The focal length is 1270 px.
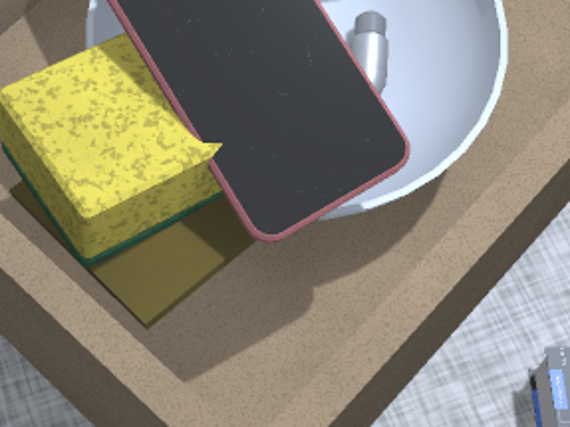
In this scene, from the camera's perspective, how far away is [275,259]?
557mm

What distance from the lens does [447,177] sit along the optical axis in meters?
0.58

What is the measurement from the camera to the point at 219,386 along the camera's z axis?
0.53 m

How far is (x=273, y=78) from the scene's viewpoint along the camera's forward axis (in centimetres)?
47.7

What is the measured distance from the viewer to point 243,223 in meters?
0.47

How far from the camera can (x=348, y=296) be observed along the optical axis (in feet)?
1.81

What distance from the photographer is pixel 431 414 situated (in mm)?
538

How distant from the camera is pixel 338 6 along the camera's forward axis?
606 millimetres
